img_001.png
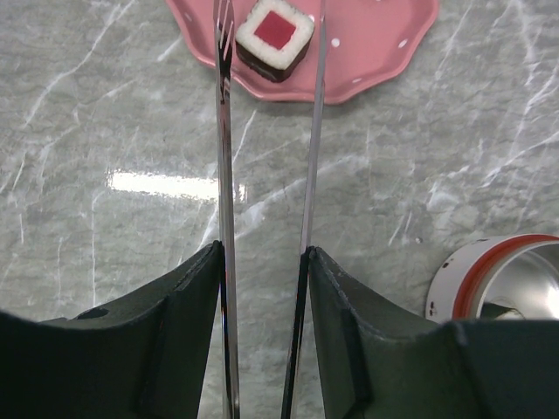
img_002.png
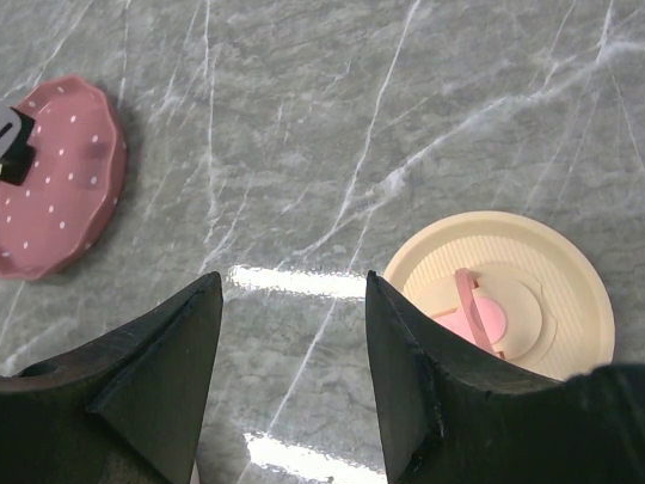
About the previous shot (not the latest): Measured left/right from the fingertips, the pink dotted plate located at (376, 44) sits 75 millimetres to the right.
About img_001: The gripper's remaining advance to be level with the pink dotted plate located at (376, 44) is 172 millimetres.
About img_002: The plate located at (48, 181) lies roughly 382 millimetres from the fingertips.
